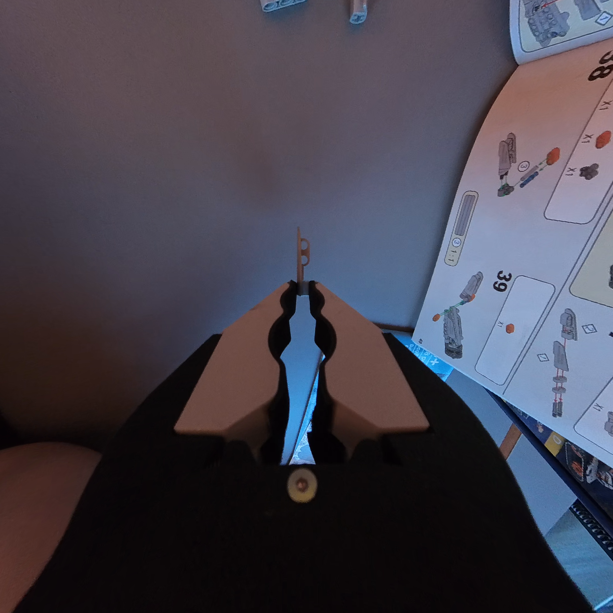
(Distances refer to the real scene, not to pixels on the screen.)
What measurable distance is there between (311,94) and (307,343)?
165 mm

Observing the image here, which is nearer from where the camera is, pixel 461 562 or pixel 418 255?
pixel 461 562

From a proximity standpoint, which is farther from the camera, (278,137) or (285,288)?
(278,137)

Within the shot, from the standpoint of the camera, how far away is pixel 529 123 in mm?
131

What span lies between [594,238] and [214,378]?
0.17 metres

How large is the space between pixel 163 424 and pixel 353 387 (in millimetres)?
51

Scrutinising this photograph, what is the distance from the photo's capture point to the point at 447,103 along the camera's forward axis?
0.15 m

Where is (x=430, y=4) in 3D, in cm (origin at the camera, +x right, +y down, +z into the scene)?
(6.2, -15.0, 12.8)

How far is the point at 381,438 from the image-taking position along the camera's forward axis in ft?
0.21

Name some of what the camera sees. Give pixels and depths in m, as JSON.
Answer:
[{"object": "assembly", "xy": [285, 5], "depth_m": 0.122}, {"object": "connector", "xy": [358, 11], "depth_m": 0.119}]

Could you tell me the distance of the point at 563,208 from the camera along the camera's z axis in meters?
0.12

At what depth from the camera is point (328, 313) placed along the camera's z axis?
10.6cm

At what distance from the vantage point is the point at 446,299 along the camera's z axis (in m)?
0.19

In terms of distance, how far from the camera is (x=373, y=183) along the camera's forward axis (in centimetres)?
16.4

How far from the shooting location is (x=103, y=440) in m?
0.25

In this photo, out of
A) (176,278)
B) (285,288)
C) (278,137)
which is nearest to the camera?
(285,288)

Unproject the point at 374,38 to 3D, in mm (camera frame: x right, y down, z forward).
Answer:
(35, -137, 132)

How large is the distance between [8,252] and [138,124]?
119 millimetres
